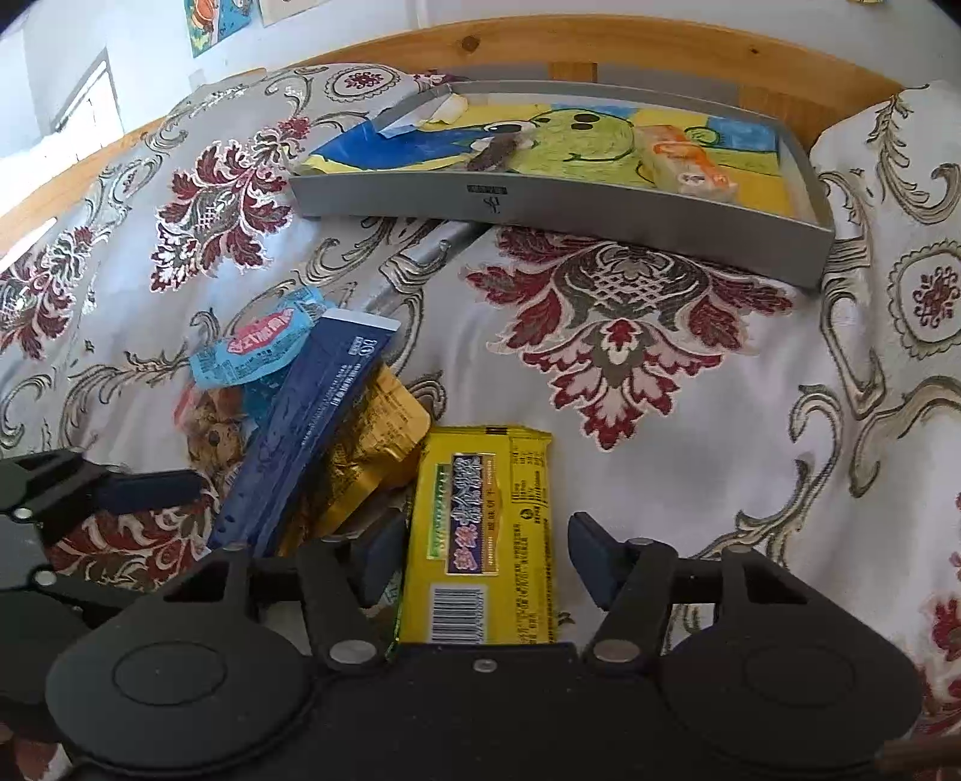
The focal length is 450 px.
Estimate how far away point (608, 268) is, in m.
0.205
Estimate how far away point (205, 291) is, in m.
0.278
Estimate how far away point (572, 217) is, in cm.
21.5
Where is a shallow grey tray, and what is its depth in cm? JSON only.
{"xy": [782, 248], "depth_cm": 16.9}
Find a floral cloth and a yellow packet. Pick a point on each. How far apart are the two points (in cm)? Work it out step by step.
Floral cloth: at (712, 408), depth ≈ 16.2 cm
Yellow packet: at (478, 554), depth ≈ 12.3 cm
Difference in the image plane ≈ 10.1 cm
Depth difference = 16.2 - 12.3 = 3.9 cm
Straight-line distance = √(difference in the image plane² + depth difference²) = √(10.1² + 3.9²) = 10.8 cm
